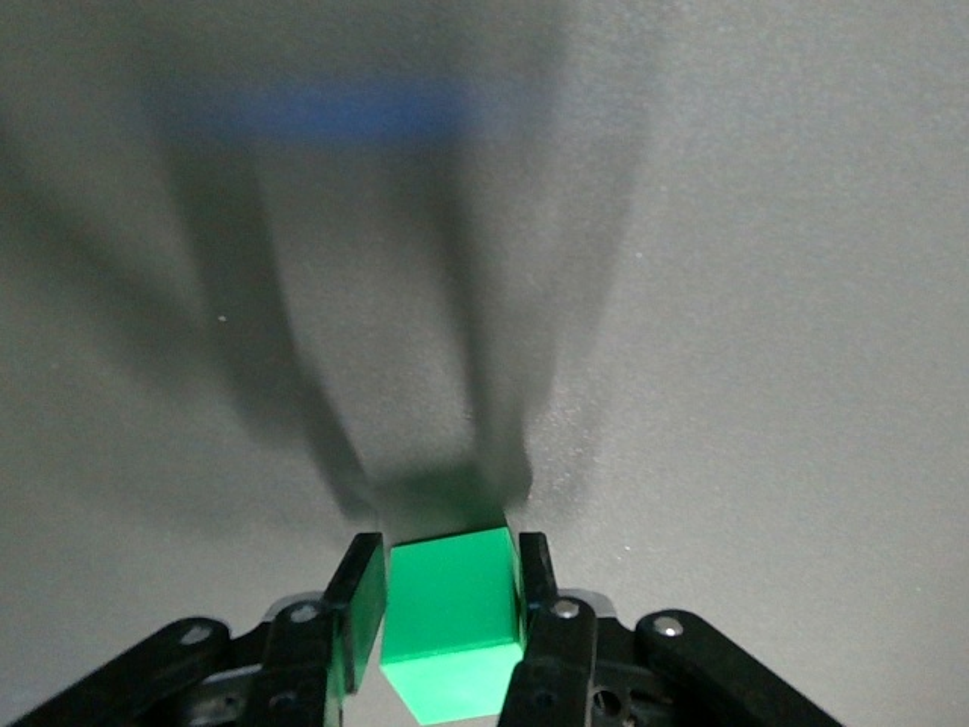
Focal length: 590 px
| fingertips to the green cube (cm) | 2.5 |
